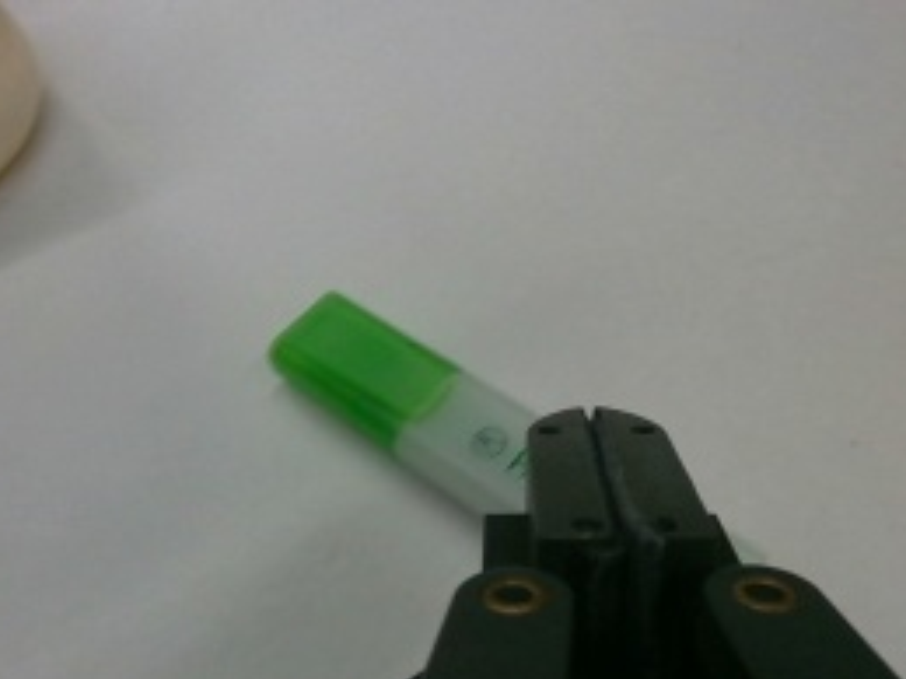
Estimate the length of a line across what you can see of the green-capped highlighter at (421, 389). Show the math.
True span ~ 2.3 cm
Edge pixels: (385, 445), (443, 357)
Span in the image = sqrt((443 - 385)**2 + (445 - 357)**2) = 105 px
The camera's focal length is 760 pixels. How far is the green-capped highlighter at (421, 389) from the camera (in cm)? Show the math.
Depth = focal length * true span / span in the image = 760 * 2.3 / 105 = 16.6 cm
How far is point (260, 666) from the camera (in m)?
0.149
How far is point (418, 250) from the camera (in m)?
0.206
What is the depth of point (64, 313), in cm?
19.3
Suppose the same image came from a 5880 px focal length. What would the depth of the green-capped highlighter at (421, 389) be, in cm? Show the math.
Depth = focal length * true span / span in the image = 5880 * 2.3 / 105 = 128.8 cm
